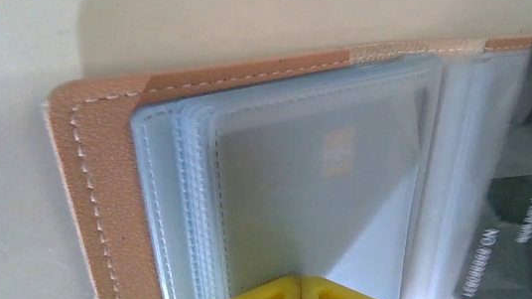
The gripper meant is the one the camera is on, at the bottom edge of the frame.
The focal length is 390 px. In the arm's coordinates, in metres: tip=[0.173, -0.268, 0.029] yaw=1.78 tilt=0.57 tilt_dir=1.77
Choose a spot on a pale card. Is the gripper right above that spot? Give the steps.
Pale card: at (339, 152)
Going straight down, the gripper lands at: (275, 264)
Error right in the picture ≈ 0.010 m
Error up in the picture ≈ 0.037 m
Picture right, in the arm's axes = (cos(yaw), sin(yaw)) = (cos(1.78), sin(1.78)) = (-0.208, 0.978)
Picture up, in the arm's axes = (-sin(yaw), cos(yaw)) = (-0.978, -0.208)
Move = error right × picture right + error up × picture up = 0.010 × (-0.208, 0.978) + 0.037 × (-0.978, -0.208) = (-0.038, 0.002) m
Target = tip + move = (0.173, -0.268) + (-0.038, 0.002) = (0.135, -0.266) m
Distance to move = √((-0.038)² + 0.002²) = 0.038 m
Lined up (within 0.02 m)? 0.038 ≥ 0.02, so no
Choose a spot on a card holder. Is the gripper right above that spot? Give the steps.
Card holder: at (96, 172)
Going straight down, the gripper lands at: (275, 264)
Error right in the picture ≈ -0.035 m
Error up in the picture ≈ 0.042 m
Picture right, in the arm's axes = (cos(yaw), sin(yaw)) = (cos(1.78), sin(1.78)) = (-0.208, 0.978)
Picture up, in the arm's axes = (-sin(yaw), cos(yaw)) = (-0.978, -0.208)
Move = error right × picture right + error up × picture up = -0.035 × (-0.208, 0.978) + 0.042 × (-0.978, -0.208) = (-0.034, -0.043) m
Target = tip + move = (0.173, -0.268) + (-0.034, -0.043) = (0.139, -0.311) m
Distance to move = √((-0.034)² + (-0.043)²) = 0.055 m
Lined up (within 0.02 m)? 0.055 ≥ 0.02, so no
